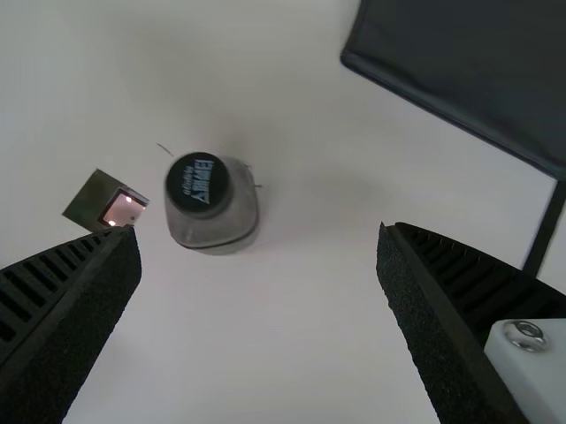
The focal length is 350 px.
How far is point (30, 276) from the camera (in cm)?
8.3
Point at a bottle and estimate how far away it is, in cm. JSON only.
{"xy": [212, 205], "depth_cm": 20.3}
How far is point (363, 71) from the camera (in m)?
0.401
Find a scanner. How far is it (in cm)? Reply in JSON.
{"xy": [108, 203], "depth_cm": 36.3}
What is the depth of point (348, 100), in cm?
40.2
